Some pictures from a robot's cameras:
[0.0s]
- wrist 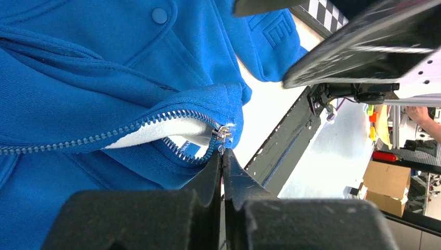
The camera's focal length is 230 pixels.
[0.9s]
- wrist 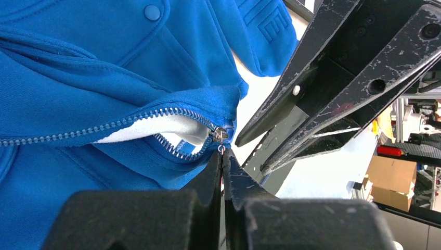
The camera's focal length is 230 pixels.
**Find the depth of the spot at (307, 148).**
16.1cm

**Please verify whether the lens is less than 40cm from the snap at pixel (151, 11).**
Yes

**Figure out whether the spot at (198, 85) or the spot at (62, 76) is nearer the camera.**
The spot at (62, 76)

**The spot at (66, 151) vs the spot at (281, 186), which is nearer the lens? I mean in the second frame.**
The spot at (66, 151)

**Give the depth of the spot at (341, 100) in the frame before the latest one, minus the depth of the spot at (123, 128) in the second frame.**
50.9cm

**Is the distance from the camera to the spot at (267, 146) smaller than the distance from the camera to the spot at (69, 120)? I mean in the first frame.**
No

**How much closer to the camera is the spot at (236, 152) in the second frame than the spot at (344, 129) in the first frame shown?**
33.4cm

